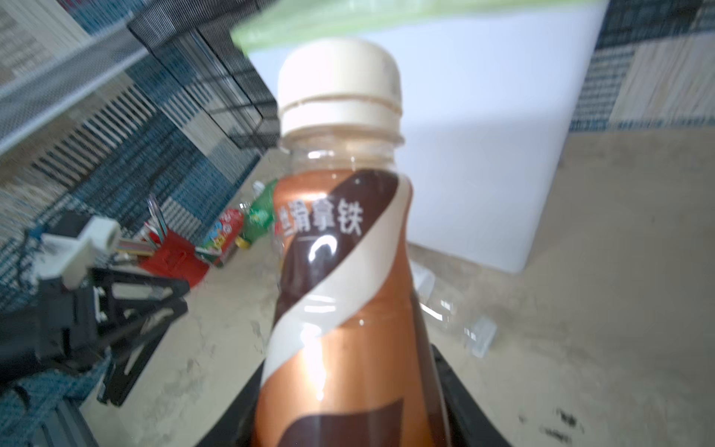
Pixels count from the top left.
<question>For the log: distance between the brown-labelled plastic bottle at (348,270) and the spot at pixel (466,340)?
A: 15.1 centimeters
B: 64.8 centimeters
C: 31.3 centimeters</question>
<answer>C</answer>
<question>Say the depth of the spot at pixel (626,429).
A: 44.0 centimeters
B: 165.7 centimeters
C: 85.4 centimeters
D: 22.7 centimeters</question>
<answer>D</answer>
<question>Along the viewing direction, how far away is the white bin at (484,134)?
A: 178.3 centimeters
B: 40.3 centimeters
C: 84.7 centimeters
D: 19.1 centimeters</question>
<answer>D</answer>
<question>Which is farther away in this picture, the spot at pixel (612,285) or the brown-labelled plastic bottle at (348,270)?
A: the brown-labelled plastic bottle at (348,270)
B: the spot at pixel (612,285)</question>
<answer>B</answer>
